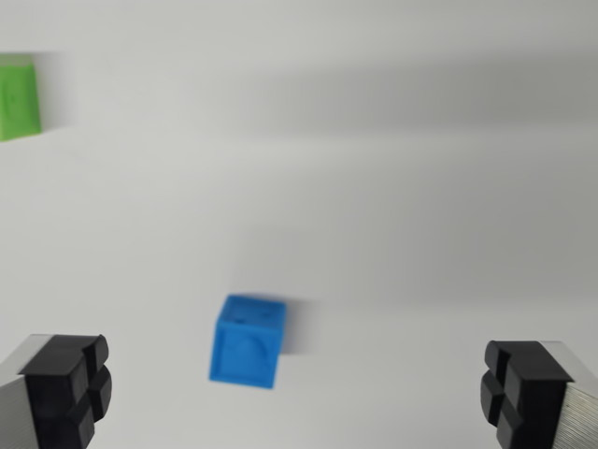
Q1. To crop the green cube at (x=20, y=108) out of this picture while leaving the blue cube at (x=249, y=326) in, which edge, left or right, should the crop come from?
(a) right
(b) left
A1. (b) left

Q2. If you listed the objects in the order a Hebrew reader scans a line, which comes last, the green cube at (x=20, y=108) or the blue cube at (x=249, y=326)?
(a) the green cube
(b) the blue cube
A2. (a) the green cube

